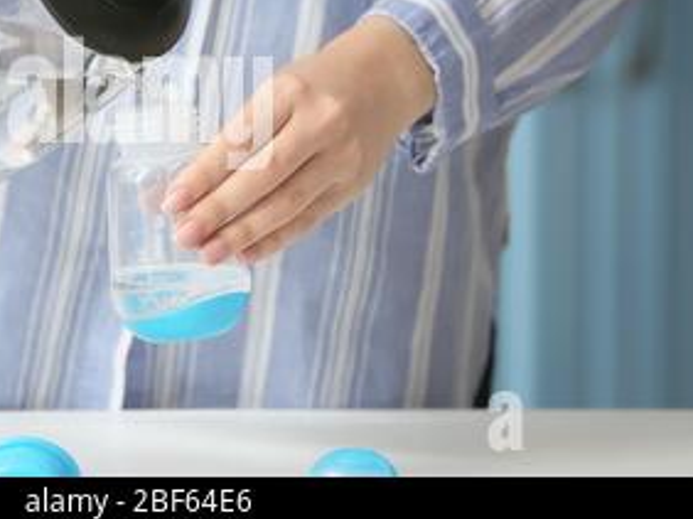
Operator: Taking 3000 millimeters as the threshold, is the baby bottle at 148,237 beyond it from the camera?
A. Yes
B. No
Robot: B
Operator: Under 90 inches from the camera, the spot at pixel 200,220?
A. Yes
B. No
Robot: A
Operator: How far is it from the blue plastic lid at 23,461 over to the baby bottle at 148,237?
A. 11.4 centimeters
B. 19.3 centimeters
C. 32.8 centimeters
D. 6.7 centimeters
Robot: B
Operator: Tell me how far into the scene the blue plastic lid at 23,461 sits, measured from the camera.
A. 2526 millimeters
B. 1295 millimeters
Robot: B
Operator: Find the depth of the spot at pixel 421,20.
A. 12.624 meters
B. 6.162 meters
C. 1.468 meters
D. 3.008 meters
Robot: C
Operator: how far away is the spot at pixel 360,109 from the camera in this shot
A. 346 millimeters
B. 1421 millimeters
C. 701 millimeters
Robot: B
